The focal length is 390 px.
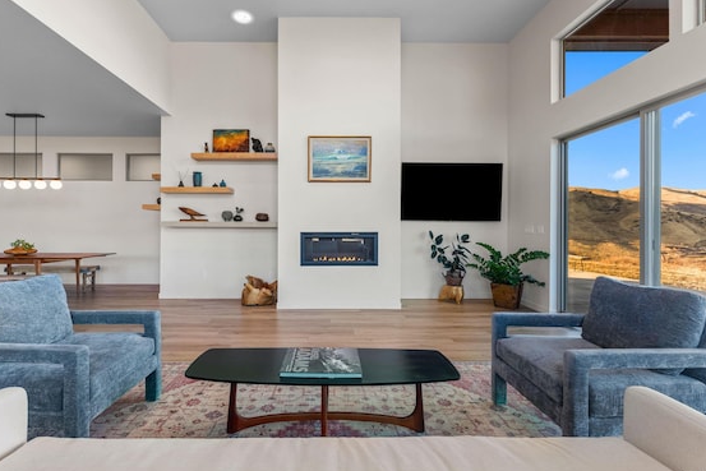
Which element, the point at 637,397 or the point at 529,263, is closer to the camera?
the point at 637,397

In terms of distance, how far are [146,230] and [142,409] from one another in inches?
209

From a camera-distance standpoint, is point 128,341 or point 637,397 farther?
point 128,341

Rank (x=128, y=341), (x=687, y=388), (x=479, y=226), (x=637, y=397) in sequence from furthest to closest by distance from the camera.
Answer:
(x=479, y=226) > (x=128, y=341) > (x=687, y=388) > (x=637, y=397)

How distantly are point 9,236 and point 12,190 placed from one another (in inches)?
33.5

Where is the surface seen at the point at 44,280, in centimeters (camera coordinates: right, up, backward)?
(-185, -27, -220)

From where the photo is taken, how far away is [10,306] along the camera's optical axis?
1.90 meters

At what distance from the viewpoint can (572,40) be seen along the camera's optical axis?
466 centimetres

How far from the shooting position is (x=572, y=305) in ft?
15.8

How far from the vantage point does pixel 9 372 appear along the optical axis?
5.61 ft

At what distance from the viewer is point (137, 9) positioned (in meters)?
4.50

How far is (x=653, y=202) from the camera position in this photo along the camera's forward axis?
3510 mm

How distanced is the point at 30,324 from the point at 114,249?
5525mm

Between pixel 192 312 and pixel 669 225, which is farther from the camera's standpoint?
pixel 192 312

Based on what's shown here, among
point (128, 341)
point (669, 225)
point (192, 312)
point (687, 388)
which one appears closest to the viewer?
point (687, 388)

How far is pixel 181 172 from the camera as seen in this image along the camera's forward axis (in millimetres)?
5610

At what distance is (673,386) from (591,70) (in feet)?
11.9

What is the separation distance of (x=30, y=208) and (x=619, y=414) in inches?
345

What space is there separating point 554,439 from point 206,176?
546cm

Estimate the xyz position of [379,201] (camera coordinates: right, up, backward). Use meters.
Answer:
(0.35, 0.47, -5.23)

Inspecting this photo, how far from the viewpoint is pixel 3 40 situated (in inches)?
127

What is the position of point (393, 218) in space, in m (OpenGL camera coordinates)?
(0.54, 0.23, -5.23)

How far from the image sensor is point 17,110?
5394 millimetres
